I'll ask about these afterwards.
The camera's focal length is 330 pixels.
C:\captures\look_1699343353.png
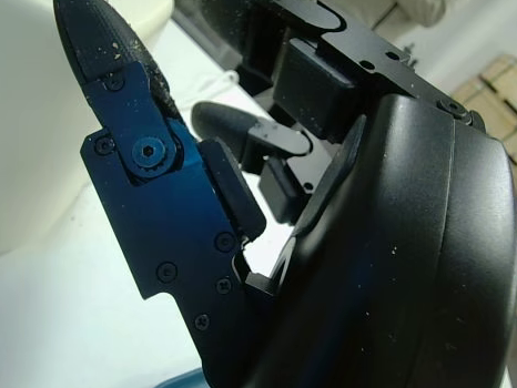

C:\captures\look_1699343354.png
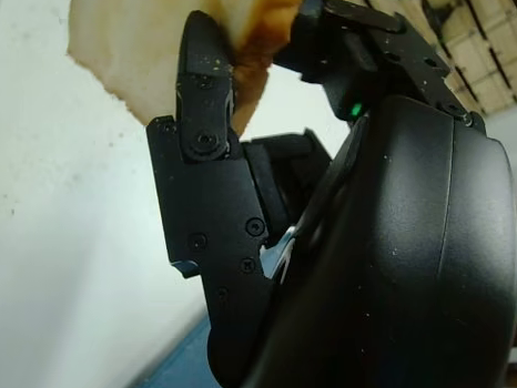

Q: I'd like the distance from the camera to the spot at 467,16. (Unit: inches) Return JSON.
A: {"answer_in": 87.6}
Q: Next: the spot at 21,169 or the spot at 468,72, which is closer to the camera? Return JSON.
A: {"answer": "spot at 21,169"}
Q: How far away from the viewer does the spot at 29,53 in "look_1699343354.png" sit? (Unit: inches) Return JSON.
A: {"answer_in": 8.7}
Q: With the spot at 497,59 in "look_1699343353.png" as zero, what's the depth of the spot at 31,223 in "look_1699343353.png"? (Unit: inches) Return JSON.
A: {"answer_in": -79.2}
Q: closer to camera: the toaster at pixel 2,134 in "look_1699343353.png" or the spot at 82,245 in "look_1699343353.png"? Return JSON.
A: {"answer": "toaster at pixel 2,134 in \"look_1699343353.png\""}
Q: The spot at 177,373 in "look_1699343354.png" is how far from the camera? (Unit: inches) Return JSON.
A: {"answer_in": 8.8}
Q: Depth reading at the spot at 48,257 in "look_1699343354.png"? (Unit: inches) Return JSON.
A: {"answer_in": 7.8}
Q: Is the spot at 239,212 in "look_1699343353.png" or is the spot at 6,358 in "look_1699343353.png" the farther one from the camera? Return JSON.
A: {"answer": "spot at 6,358 in \"look_1699343353.png\""}
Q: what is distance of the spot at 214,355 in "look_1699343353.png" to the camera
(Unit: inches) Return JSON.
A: {"answer_in": 2.7}
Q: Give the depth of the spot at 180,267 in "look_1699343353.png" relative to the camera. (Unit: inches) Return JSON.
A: {"answer_in": 2.8}
